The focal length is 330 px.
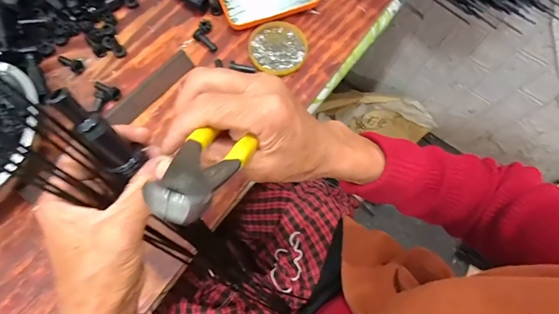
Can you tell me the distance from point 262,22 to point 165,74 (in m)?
0.159

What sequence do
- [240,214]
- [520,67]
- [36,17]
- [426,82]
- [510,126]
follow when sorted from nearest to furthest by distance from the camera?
1. [36,17]
2. [240,214]
3. [520,67]
4. [510,126]
5. [426,82]

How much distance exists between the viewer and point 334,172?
10.28 inches

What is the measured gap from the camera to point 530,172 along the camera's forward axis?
1.022 feet

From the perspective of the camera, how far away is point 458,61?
3.119 feet

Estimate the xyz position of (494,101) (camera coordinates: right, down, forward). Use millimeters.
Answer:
(632, -164, 955)

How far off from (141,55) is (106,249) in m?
0.356

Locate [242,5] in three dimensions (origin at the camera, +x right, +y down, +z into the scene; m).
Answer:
(-0.059, -0.243, 0.521)

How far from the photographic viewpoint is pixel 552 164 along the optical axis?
1.012 metres

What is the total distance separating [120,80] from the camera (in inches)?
18.11

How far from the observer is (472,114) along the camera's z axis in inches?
40.67

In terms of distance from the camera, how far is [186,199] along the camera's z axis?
5.69 inches

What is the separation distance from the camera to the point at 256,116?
0.693 feet

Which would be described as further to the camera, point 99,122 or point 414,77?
point 414,77

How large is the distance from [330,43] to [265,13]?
12.6 centimetres

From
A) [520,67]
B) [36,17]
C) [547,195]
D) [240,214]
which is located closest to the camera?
[547,195]

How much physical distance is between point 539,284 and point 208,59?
1.441 ft

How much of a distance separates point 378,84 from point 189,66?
973mm

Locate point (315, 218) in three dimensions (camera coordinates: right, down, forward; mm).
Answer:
(61, 106, 558)

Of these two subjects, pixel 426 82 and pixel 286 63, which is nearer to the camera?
pixel 286 63

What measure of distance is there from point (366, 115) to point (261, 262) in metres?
0.790

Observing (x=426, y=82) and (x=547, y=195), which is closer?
(x=547, y=195)

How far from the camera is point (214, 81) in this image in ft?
0.710
